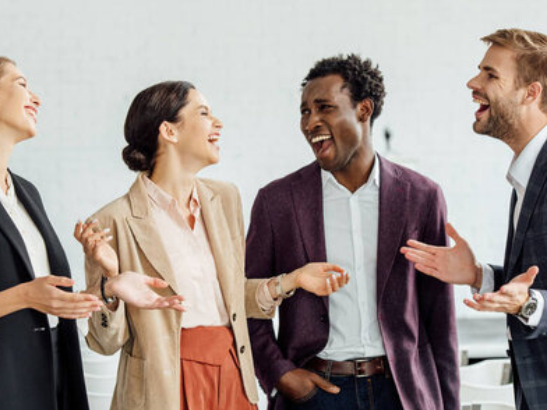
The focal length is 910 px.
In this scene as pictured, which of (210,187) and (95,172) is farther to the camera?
(95,172)

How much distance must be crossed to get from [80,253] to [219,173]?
151cm

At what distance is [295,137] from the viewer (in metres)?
8.63

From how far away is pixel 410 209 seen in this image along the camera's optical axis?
7.65ft

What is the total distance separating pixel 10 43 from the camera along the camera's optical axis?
27.4 feet

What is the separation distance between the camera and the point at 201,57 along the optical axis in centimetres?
854

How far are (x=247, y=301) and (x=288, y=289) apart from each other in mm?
125

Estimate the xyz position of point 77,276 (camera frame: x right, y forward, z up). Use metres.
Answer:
(-1.84, 8.48, -0.67)

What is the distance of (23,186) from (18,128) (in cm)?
15

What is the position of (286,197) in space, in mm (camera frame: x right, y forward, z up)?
(35, 2402, 20)

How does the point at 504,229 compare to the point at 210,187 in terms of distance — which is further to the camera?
the point at 504,229

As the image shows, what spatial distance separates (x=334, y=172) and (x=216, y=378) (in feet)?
2.06

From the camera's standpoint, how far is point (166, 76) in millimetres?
8527

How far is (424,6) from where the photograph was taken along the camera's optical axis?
8.81 metres

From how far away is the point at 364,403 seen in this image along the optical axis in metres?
2.22

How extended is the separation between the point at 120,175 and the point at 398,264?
20.9 feet

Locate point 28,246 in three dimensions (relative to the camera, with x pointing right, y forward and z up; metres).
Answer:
(-0.56, 2.07, -0.09)

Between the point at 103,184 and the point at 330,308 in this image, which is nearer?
the point at 330,308

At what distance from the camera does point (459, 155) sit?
28.7ft

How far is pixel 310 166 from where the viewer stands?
2451 mm

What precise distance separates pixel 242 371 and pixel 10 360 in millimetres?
534
